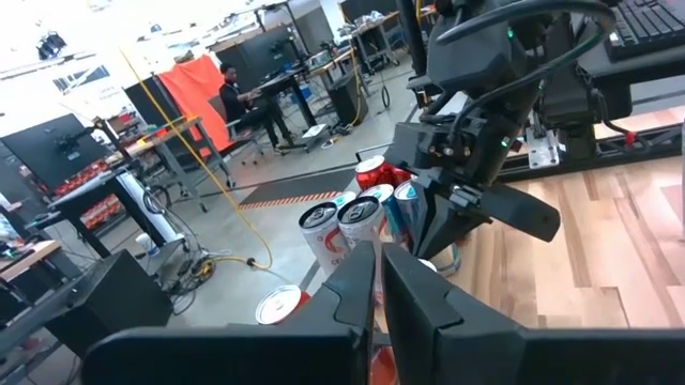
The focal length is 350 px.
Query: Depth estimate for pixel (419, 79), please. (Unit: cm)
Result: 111.8 centimetres
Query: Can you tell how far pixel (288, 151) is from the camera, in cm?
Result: 485.1 centimetres
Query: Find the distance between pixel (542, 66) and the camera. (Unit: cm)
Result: 28.1 centimetres
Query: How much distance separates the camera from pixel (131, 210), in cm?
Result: 309.1 centimetres
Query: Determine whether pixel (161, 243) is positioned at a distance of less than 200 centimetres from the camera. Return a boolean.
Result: false
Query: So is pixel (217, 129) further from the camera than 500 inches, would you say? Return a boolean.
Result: false
